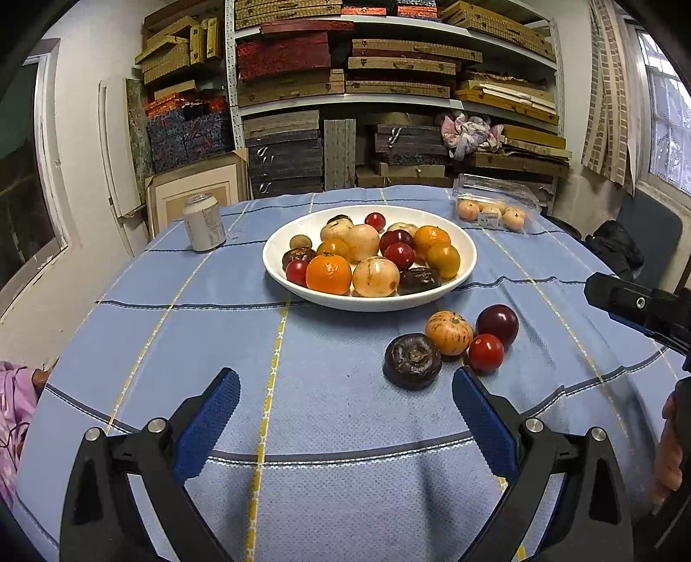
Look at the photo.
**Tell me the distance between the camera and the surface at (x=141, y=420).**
157 mm

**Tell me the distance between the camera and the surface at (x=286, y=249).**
339 mm

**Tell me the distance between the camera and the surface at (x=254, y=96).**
976 mm

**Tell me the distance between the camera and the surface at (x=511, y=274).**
306 mm

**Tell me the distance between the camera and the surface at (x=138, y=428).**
151 mm

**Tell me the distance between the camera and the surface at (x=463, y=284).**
291 mm

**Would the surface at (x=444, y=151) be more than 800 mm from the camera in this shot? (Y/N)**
Y

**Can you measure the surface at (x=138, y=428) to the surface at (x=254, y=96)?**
1389 mm

